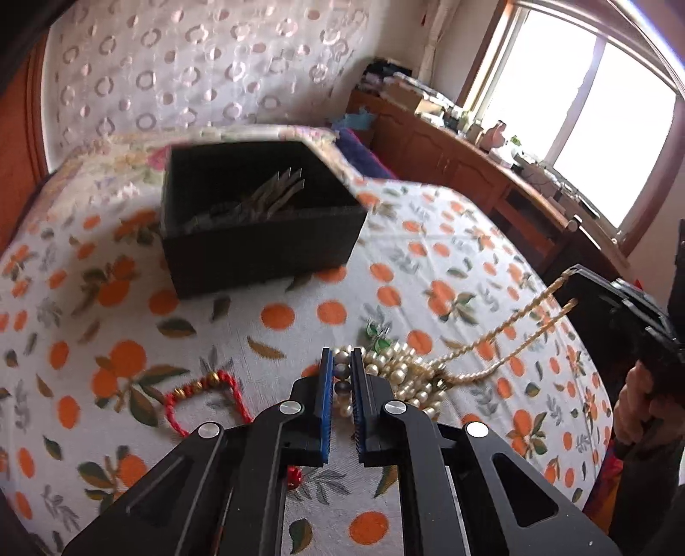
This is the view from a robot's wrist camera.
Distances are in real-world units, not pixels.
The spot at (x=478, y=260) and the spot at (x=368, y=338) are 0.19 m apart.
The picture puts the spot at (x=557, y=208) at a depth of 1.03 m.
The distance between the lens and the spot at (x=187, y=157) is 0.18 m.
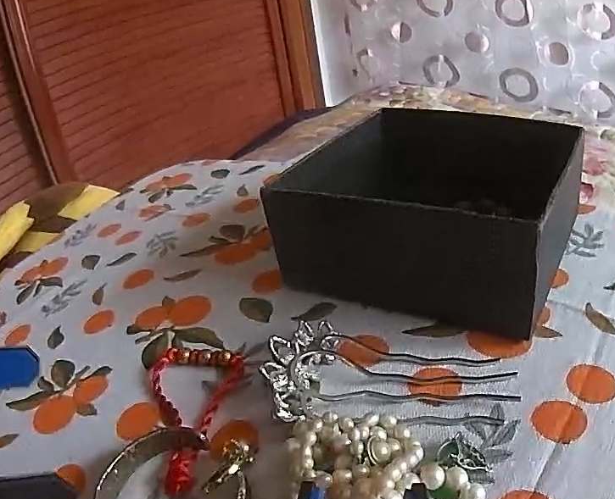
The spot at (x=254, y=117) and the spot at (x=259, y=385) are 1.18 m apart.
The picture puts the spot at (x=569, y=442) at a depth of 0.15 m.
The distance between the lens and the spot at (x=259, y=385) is 0.21 m.
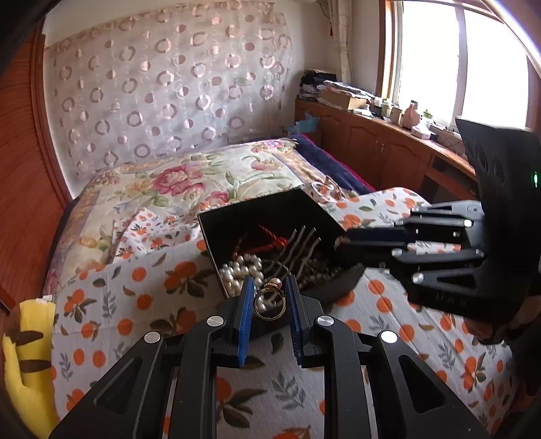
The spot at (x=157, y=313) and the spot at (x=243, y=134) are 2.03 m apart.
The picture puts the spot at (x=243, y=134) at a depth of 1.91 m.
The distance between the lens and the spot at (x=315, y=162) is 1.11 m.
